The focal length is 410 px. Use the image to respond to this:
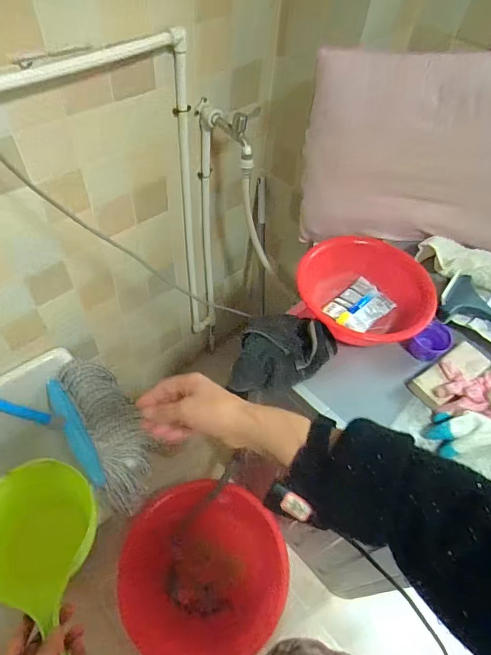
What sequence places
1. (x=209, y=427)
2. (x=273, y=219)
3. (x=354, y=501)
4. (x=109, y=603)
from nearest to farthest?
(x=354, y=501)
(x=209, y=427)
(x=109, y=603)
(x=273, y=219)

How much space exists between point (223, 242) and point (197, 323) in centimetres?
34.1

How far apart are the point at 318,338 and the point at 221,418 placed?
1.166ft

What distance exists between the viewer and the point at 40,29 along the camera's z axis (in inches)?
25.20

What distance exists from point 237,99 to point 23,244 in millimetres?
600

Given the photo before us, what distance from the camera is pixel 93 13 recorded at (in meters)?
0.675

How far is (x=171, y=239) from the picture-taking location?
3.851 feet

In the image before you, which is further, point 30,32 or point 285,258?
point 285,258

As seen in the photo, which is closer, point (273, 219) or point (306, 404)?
point (306, 404)

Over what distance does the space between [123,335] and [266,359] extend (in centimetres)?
74.5

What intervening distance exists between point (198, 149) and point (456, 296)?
680 millimetres

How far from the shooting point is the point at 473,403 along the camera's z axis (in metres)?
0.664

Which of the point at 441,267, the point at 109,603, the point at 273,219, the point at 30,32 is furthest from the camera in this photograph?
the point at 273,219

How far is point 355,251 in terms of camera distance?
833mm

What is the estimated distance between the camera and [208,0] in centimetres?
77.3

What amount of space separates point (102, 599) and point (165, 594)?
219mm

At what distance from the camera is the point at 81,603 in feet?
3.423

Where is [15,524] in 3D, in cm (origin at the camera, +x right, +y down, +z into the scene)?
(-30.8, 26.3, 54.3)

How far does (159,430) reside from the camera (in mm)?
505

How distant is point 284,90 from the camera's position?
1006 millimetres

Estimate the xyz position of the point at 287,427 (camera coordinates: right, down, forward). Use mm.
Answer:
(41, 99, 401)

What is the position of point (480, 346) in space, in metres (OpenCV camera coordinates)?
(0.433, 0.035, 0.748)

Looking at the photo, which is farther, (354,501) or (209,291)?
(209,291)
